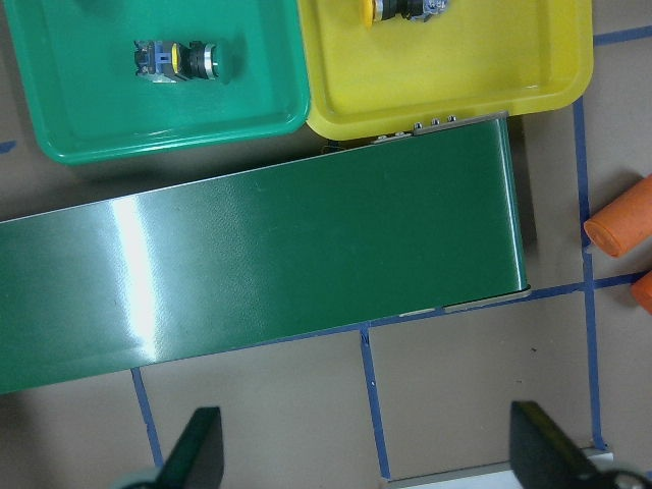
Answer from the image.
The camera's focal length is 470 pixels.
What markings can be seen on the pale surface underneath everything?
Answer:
Blue lines cross it in a grid-like pattern.
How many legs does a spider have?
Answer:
A spider has eight legs.
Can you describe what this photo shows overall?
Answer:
A wide, dark green surface that looks like a conveyor belt runs across the middle of a light floor or tabletop. A green tray and a yellow tray sit above it, each holding a small object with dark and yellow parts. Orange rounded objects are partly visible at the right, and dark gripper fingers show at the bottom.
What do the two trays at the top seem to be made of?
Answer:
Plastic
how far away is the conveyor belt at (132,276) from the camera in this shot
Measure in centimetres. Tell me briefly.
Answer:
The depth of the conveyor belt at (132,276) is 40.9 cm.
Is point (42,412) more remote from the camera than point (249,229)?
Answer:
Yes.
